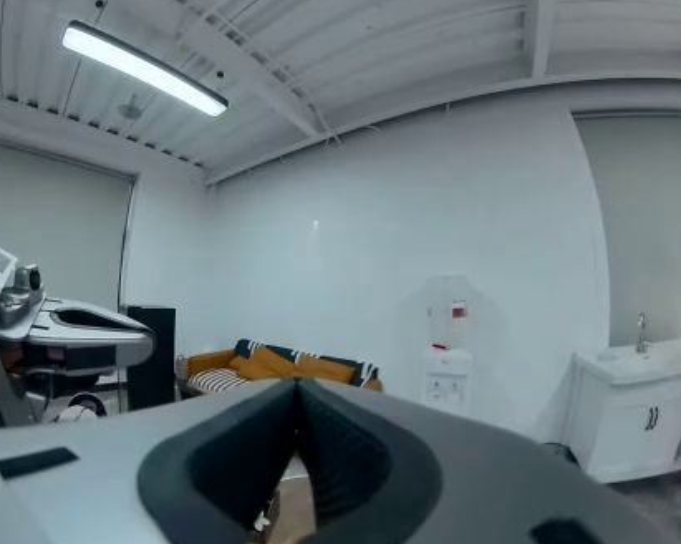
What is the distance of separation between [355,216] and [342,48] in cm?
139.4

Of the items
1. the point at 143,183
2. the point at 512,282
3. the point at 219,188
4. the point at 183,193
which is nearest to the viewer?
the point at 512,282

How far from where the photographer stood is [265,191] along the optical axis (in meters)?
2.846

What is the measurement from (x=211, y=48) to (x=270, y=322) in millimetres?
2536

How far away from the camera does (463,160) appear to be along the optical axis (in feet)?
6.097

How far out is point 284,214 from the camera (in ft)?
8.775

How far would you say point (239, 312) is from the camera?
9.455ft

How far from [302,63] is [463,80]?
1.306 m

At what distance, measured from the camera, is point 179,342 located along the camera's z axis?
2875mm

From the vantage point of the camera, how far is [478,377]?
5.604ft

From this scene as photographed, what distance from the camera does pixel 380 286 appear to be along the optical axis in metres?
2.120

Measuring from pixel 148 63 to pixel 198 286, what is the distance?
2.794m

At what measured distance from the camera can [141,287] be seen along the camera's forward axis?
2482 mm

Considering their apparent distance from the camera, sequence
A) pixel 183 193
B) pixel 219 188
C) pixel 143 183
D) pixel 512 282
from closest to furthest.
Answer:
1. pixel 512 282
2. pixel 143 183
3. pixel 183 193
4. pixel 219 188

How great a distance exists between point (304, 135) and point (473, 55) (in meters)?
1.722

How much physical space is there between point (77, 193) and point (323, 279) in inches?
122.03

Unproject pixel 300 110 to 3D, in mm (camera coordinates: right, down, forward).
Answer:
(-324, -1482, 2017)

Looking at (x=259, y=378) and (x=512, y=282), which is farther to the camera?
(x=259, y=378)

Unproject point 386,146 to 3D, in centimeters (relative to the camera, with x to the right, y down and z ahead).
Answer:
(45.4, -114.0, 216.9)

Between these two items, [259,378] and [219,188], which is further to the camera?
[219,188]

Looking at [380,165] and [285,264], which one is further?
[285,264]

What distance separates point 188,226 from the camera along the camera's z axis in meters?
3.037

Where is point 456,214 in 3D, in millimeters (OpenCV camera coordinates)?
(904, -428, 1873)
